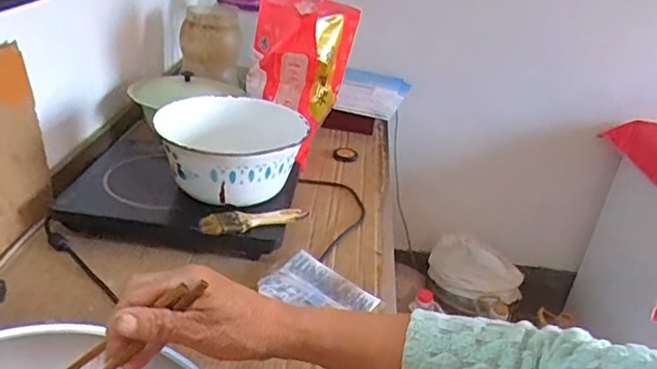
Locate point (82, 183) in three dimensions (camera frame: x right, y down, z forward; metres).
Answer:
(-0.467, -0.002, 1.078)

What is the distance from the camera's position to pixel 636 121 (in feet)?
5.696

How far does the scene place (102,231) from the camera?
0.892 metres

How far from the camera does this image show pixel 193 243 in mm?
887

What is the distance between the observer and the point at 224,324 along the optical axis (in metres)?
0.381

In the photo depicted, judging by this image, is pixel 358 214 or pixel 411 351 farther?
pixel 358 214

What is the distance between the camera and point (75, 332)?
51.6 centimetres

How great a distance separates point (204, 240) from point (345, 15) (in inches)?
26.40

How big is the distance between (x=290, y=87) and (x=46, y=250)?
61.7cm

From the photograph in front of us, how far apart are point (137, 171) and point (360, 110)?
0.820 m

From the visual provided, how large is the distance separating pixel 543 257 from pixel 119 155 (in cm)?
209.6

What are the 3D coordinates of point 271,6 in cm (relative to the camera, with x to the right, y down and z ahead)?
(-12.0, -37.8, 120.9)

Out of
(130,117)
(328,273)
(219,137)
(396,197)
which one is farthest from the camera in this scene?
(396,197)

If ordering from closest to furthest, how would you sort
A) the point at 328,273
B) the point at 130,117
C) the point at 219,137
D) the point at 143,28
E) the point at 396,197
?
the point at 328,273, the point at 219,137, the point at 130,117, the point at 143,28, the point at 396,197

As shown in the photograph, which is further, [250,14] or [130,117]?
[250,14]

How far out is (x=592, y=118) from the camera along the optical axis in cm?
165.2

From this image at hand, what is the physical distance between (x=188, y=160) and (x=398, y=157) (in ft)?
4.246

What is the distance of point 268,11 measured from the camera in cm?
122.7

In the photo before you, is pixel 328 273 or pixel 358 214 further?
pixel 358 214

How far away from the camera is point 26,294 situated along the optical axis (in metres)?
0.769

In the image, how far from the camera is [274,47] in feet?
4.082

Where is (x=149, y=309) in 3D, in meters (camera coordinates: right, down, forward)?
(-0.120, 0.084, 0.380)

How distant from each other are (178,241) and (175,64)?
0.881 metres
